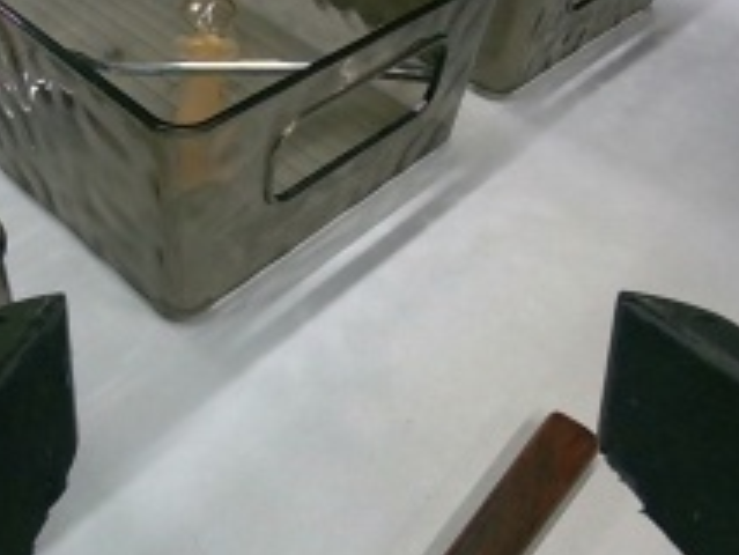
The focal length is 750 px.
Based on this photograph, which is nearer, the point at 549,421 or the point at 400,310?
the point at 549,421

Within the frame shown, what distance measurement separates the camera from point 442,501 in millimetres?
208

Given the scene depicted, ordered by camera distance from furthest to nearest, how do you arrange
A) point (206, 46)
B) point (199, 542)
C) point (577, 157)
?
1. point (577, 157)
2. point (206, 46)
3. point (199, 542)

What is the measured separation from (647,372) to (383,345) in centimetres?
14.8

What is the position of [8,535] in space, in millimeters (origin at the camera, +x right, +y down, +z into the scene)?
(-37, 27, 73)

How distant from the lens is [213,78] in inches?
11.41

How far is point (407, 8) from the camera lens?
0.296 meters

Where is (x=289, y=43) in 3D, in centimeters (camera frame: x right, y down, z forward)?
(-3.7, -10.6, 33.9)

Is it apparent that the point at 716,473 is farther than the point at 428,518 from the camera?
No

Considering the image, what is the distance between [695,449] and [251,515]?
5.25 inches

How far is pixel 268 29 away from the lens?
345mm

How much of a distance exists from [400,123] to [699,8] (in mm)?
250

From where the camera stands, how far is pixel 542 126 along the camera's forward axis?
1.093 ft

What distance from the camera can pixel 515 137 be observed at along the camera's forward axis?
1.066 feet

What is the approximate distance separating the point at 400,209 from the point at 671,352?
0.196 m

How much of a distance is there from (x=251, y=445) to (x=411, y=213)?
113 mm

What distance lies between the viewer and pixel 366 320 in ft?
0.804

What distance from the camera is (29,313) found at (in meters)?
0.086

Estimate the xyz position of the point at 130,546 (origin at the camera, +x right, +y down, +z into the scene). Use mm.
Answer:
(-60, 68, 182)

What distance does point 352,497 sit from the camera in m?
0.203

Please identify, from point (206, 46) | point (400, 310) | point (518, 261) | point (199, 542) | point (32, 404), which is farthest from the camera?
point (206, 46)

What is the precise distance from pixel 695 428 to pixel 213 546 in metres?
0.135

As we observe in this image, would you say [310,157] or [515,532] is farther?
[310,157]
